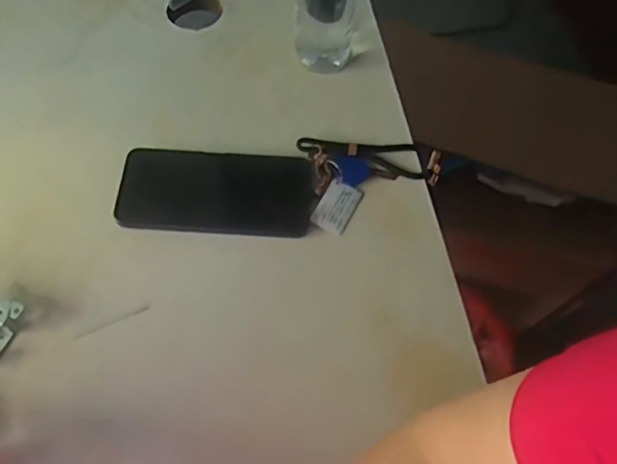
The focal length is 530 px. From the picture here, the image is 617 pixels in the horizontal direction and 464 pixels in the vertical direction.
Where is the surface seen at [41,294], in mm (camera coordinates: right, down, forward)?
(-216, 51, 425)

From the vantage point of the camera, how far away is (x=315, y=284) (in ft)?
1.40

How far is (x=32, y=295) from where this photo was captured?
426mm

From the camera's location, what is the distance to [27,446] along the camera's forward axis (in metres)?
0.37

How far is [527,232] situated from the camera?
0.94 meters

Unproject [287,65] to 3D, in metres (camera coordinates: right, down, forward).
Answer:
(-0.022, -0.172, 0.544)

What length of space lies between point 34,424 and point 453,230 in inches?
29.88

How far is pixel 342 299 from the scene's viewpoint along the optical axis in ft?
1.39

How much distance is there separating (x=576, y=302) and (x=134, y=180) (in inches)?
34.09

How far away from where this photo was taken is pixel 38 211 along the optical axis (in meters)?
0.44

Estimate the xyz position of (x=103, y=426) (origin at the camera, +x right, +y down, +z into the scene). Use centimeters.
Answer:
(-14.8, 13.9, 37.9)

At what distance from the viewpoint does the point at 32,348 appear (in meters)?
0.40

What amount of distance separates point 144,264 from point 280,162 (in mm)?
146

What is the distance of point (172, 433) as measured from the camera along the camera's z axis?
14.95 inches

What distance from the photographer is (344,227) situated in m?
0.46

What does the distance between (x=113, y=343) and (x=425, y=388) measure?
241mm

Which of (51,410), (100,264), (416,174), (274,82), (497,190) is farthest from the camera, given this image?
(497,190)

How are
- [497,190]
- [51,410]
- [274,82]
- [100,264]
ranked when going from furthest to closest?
1. [497,190]
2. [274,82]
3. [100,264]
4. [51,410]

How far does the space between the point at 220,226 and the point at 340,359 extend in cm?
15.2

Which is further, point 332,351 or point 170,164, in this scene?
point 170,164

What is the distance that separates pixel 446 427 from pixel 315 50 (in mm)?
369

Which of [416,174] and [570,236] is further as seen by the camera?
[570,236]
